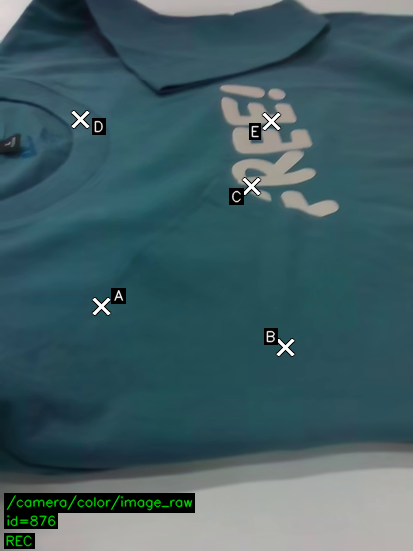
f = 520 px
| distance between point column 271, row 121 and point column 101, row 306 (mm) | 211 |
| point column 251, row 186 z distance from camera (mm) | 324 |
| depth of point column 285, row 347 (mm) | 236 |
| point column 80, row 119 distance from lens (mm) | 374 |
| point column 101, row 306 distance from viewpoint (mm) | 249 |
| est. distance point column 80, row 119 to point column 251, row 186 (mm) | 140 |
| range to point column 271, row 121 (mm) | 385 |
